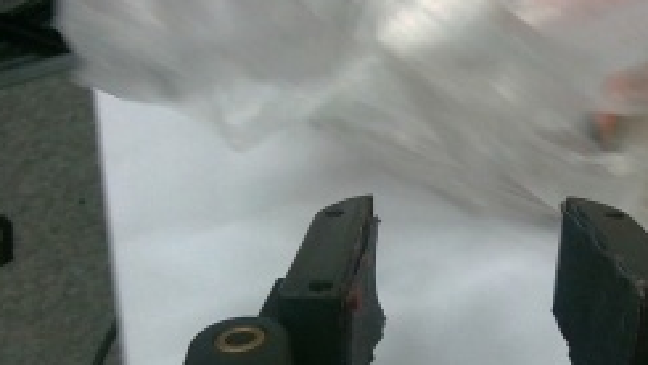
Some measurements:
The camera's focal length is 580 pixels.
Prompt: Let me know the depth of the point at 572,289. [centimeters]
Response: Approx. 9.2 centimetres

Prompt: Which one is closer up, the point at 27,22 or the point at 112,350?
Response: The point at 112,350

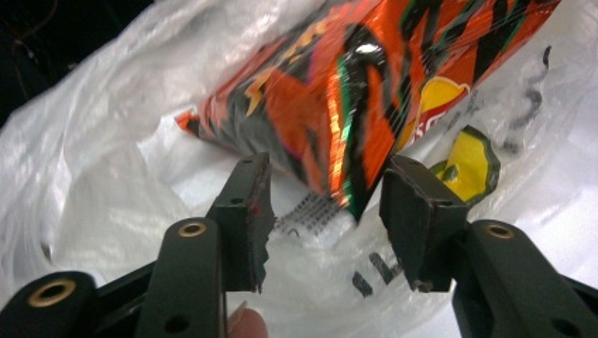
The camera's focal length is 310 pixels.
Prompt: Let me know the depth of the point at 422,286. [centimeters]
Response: Approx. 7.8 centimetres

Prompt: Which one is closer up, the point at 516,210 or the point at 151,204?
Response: The point at 516,210

